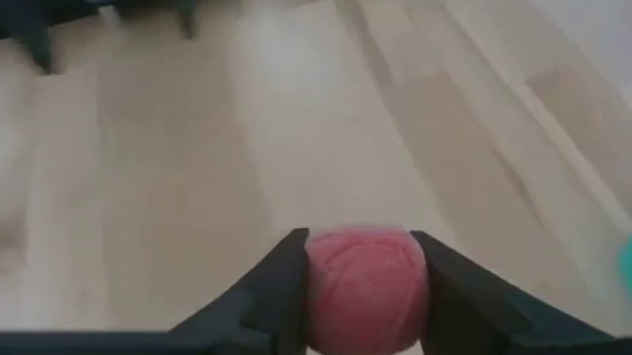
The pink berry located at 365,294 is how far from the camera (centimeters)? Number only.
8.1

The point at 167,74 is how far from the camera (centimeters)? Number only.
31.4

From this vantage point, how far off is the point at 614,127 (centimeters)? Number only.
25.5

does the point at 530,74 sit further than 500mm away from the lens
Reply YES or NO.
NO

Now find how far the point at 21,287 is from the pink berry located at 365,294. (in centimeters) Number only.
23.4

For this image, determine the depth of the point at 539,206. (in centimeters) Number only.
23.0

